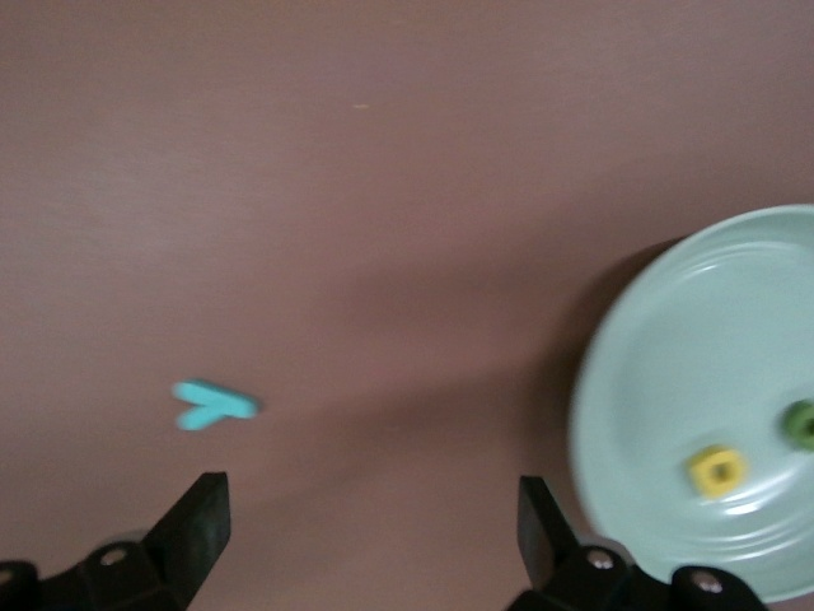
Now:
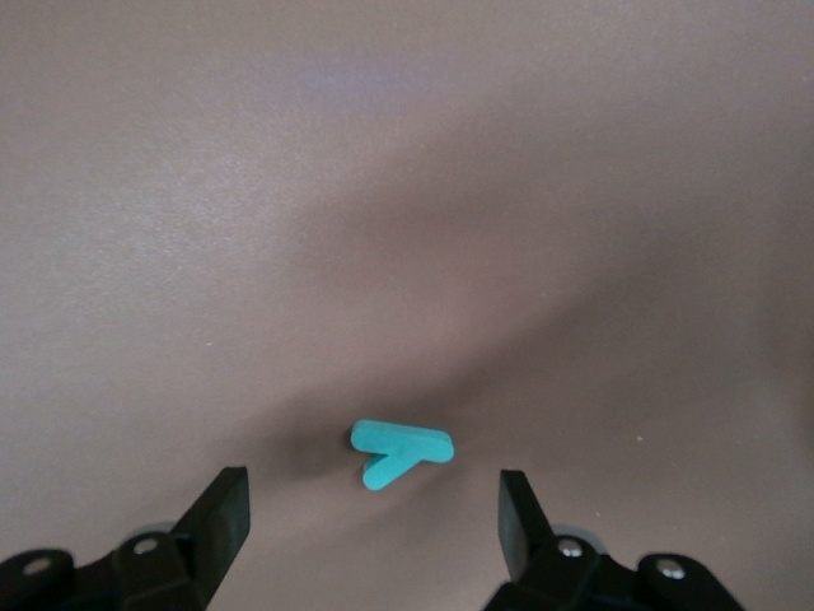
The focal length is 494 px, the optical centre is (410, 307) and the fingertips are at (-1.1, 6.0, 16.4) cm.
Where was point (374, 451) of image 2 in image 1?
[191, 400]
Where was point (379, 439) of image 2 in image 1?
[198, 394]
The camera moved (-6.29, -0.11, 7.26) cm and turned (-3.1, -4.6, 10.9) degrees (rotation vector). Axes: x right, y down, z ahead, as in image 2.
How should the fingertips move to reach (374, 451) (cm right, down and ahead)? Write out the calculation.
In image 1: (191, 400)
Lens distortion: small
Corrected for the turn = (191, 400) rotated by (3.1, 4.6, -10.9) degrees = (257, 405)
Parallax in x = 257 - 374 = -117 px
Pixels from centre = 257 - 410 = -153 px
Depth = (focal length · move right - pixels from centre · move ahead) / parallax = (494 · (-6.29) - (-153) · 7.26) / (-117) = (-3107.26 - (-1110.78)) / (-117) = -1996.48 / (-117) = 17.1 cm
Right of the camera = (x - centre x) · depth / focal length = (374 - 410) · 17.1 / 494 = -1.2 cm
Down from the camera = (y - centre y) · depth / focal length = (451 - 307) · 17.1 / 494 = 5.0 cm
Offset = (right, down, depth) - fingertips = (-1.2, 5.0, 17.1) - (-1.1, 6.0, 16.4) = (-0.1, -1.0, 0.7) cm
If I closed now, would that point be between the fingertips? maybe
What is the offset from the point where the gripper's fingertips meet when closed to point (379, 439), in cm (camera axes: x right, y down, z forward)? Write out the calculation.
In image 1: (198, 394)
Lens distortion: small
Corrected for the turn = (198, 394) rotated by (3.1, 4.6, -10.9) degrees = (262, 398)
Parallax in x = 262 - 379 = -117 px
Pixels from centre = 262 - 410 = -148 px
Depth = (focal length · move right - pixels from centre · move ahead) / parallax = (494 · (-6.29) - (-148) · 7.26) / (-117) = (-3107.26 - (-1074.48)) / (-117) = -2032.78 / (-117) = 17.4 cm
Right of the camera = (x - centre x) · depth / focal length = (379 - 410) · 17.4 / 494 = -1.1 cm
Down from the camera = (y - centre y) · depth / focal length = (439 - 307) · 17.4 / 494 = 4.6 cm
Offset = (right, down, depth) - fingertips = (-1.1, 4.6, 17.4) - (-1.1, 6.0, 16.4) = (0.0, -1.4, 1.0) cm
If I closed now, would that point be between the fingertips? maybe
